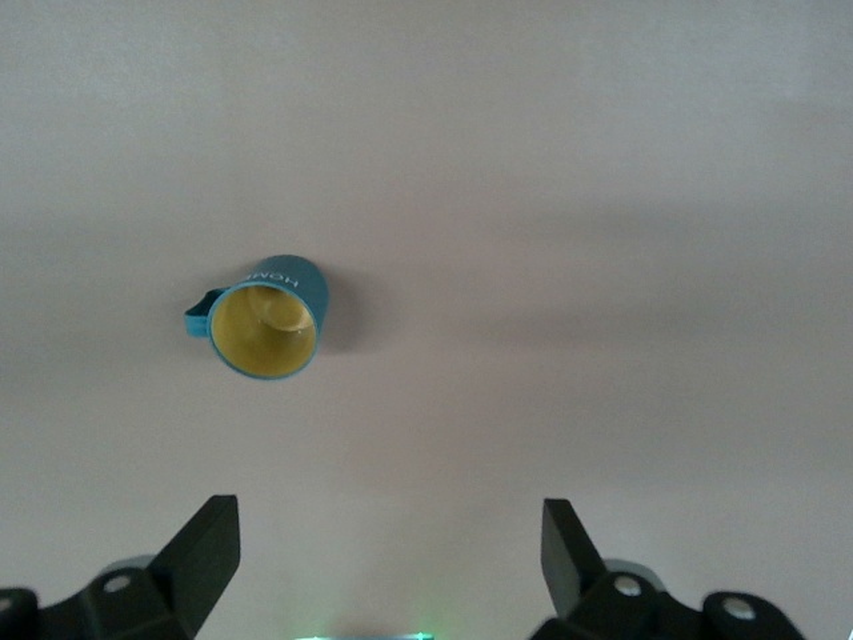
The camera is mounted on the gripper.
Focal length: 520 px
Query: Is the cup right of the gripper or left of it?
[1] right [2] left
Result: 2
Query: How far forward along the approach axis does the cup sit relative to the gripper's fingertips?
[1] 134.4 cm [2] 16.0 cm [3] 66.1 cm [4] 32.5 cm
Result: 4
